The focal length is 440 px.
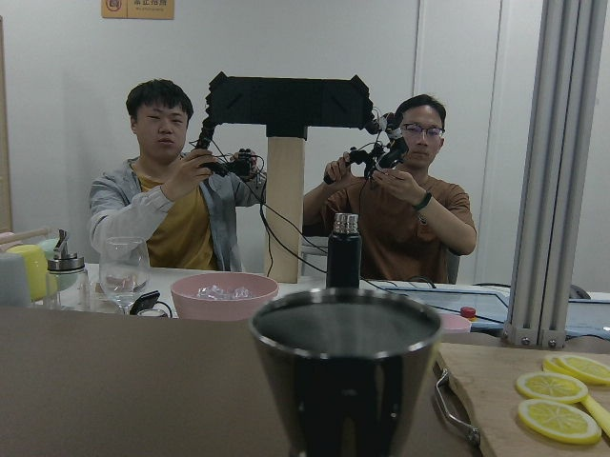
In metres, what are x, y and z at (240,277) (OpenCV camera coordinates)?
(-0.132, 0.095, 0.900)

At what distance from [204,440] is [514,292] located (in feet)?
1.350

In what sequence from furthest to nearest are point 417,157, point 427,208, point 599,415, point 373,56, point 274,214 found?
1. point 373,56
2. point 417,157
3. point 427,208
4. point 274,214
5. point 599,415

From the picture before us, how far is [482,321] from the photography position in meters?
0.868

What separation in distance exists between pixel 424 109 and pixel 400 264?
1.752ft

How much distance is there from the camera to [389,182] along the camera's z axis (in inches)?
49.21

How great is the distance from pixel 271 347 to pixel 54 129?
107.68 inches

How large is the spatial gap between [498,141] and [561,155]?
2034 mm

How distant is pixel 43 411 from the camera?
38.0 centimetres

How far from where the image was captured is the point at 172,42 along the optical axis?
2395 mm

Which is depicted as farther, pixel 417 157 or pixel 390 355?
pixel 417 157

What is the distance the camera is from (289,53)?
2.386 metres

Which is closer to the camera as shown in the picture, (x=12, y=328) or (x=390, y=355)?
(x=390, y=355)

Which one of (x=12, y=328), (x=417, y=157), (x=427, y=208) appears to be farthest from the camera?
(x=417, y=157)

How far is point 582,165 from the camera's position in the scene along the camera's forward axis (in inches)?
20.48

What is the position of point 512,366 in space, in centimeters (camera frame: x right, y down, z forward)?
(21.8, 14.3, 46.8)

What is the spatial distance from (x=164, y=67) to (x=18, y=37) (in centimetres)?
82.5

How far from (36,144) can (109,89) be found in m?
0.527

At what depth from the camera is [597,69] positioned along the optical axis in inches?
20.07

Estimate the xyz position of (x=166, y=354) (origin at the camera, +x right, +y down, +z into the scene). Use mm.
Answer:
(-157, 140, 501)

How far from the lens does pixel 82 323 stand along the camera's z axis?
0.584 meters

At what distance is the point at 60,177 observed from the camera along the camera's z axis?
2512 millimetres

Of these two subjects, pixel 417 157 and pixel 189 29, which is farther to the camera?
pixel 189 29
